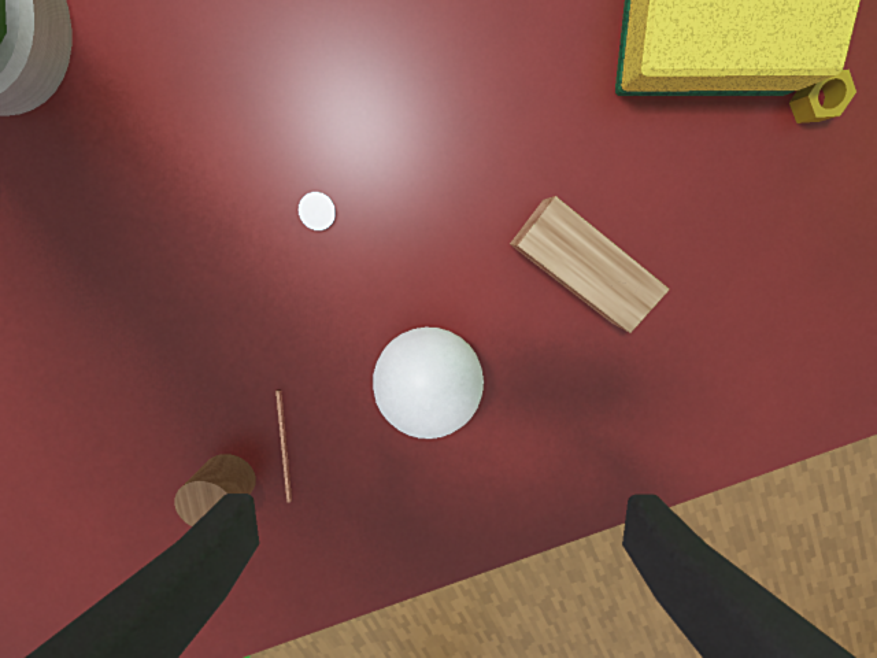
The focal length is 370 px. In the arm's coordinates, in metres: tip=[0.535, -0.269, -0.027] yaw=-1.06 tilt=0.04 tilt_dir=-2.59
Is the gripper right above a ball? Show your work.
Ball: at (428, 383)
Going straight down, the gripper lands at: (440, 403)
Error right in the picture ≈ -0.005 m
Error up in the picture ≈ 0.009 m
Picture right, in the arm's axes = (cos(yaw), sin(yaw)) = (cos(-1.06), sin(-1.06)) = (0.489, -0.872)
Picture up, in the arm's axes = (-sin(yaw), cos(yaw)) = (0.872, 0.489)
Move = error right × picture right + error up × picture up = -0.005 × (0.489, -0.872) + 0.009 × (0.872, 0.489) = (0.005, 0.009) m
Goal = tip + move = (0.535, -0.269) + (0.005, 0.009) = (0.540, -0.260) m
Distance to move = √(0.005² + 0.009²) = 0.010 m
Lined up (within 0.02 m)? 0.010 < 0.02, so yes
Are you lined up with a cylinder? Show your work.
Cylinder: at (213, 485)
Going straight down, the gripper lands at: (440, 403)
Error right in the picture ≈ -0.129 m
Error up in the picture ≈ -0.067 m
Picture right, in the arm's axes = (cos(yaw), sin(yaw)) = (cos(-1.06), sin(-1.06)) = (0.489, -0.872)
Picture up, in the arm's axes = (-sin(yaw), cos(yaw)) = (0.872, 0.489)
Move = error right × picture right + error up × picture up = -0.129 × (0.489, -0.872) + (-0.067) × (0.872, 0.489) = (-0.122, 0.080) m
Goal = tip + move = (0.535, -0.269) + (-0.122, 0.080) = (0.413, -0.189) m
Distance to move = √((-0.122)² + 0.080²) = 0.146 m
Lined up (within 0.02 m)? 0.146 ≥ 0.02, so no
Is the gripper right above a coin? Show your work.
Coin: at (317, 211)
Going straight down, the gripper lands at: (440, 403)
Error right in the picture ≈ -0.065 m
Error up in the picture ≈ 0.084 m
Picture right, in the arm's axes = (cos(yaw), sin(yaw)) = (cos(-1.06), sin(-1.06)) = (0.489, -0.872)
Picture up, in the arm's axes = (-sin(yaw), cos(yaw)) = (0.872, 0.489)
Move = error right × picture right + error up × picture up = -0.065 × (0.489, -0.872) + 0.084 × (0.872, 0.489) = (0.041, 0.098) m
Goal = tip + move = (0.535, -0.269) + (0.041, 0.098) = (0.576, -0.171) m
Distance to move = √(0.041² + 0.098²) = 0.106 m
Lined up (within 0.02 m)? 0.106 ≥ 0.02, so no
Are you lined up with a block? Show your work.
Block: at (588, 263)
Going straight down, the gripper lands at: (440, 403)
Error right in the picture ≈ 0.073 m
Error up in the picture ≈ 0.059 m
Picture right, in the arm's axes = (cos(yaw), sin(yaw)) = (cos(-1.06), sin(-1.06)) = (0.489, -0.872)
Picture up, in the arm's axes = (-sin(yaw), cos(yaw)) = (0.872, 0.489)
Move = error right × picture right + error up × picture up = 0.073 × (0.489, -0.872) + 0.059 × (0.872, 0.489) = (0.087, -0.035) m
Goal = tip + move = (0.535, -0.269) + (0.087, -0.035) = (0.622, -0.304) m
Distance to move = √(0.087² + (-0.035)²) = 0.094 m
Lined up (within 0.02 m)? 0.094 ≥ 0.02, so no
